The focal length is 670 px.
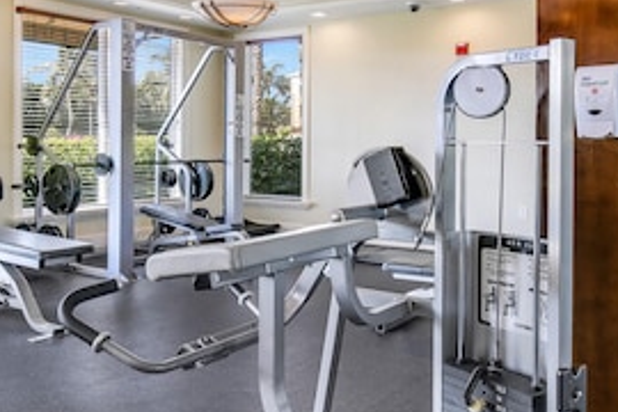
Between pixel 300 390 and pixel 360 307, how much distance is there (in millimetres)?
1584

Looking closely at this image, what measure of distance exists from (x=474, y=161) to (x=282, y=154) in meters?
2.71

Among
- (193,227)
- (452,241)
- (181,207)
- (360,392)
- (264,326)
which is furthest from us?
(181,207)

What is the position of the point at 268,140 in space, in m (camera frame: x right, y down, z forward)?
(-0.47, -0.80, 7.90)

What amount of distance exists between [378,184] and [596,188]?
295cm

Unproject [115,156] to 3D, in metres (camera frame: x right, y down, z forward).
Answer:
(-0.79, -0.21, 2.75)

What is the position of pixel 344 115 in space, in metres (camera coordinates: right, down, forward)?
(0.39, -1.01, 7.24)

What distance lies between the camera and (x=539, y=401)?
1780mm

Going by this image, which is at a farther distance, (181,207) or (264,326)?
(181,207)

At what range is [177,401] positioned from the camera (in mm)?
3049

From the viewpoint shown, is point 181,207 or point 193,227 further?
point 181,207

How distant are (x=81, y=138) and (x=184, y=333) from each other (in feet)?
10.2

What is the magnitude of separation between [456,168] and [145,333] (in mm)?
2736

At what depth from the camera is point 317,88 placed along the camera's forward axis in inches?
291

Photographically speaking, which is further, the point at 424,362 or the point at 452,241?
the point at 424,362

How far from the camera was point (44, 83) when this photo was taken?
6.16 meters

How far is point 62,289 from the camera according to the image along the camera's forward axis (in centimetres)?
514

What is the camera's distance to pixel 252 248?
4.25 ft

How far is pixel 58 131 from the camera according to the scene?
250 inches

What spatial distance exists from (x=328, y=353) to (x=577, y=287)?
0.84 m

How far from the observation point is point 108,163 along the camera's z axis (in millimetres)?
2825

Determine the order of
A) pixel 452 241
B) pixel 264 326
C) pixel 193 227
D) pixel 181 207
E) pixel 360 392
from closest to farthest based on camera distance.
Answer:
pixel 264 326 → pixel 452 241 → pixel 360 392 → pixel 193 227 → pixel 181 207

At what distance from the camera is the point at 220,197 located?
810cm
